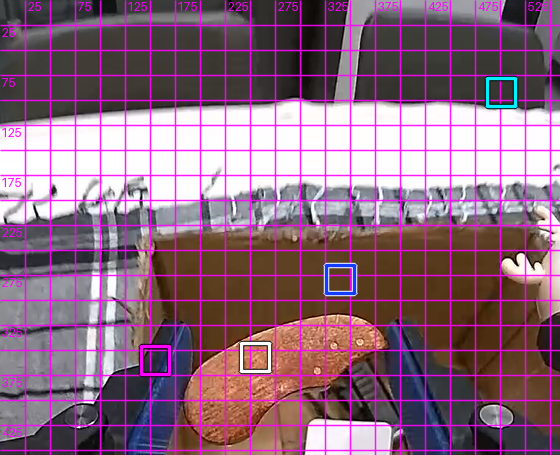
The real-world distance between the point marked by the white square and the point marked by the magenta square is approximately 2.7 centimetres.
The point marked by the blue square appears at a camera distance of 26.5 centimetres.
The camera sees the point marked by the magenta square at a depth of 10.0 centimetres.
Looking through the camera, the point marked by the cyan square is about 69.9 centimetres away.
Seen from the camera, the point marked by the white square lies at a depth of 11.4 centimetres.
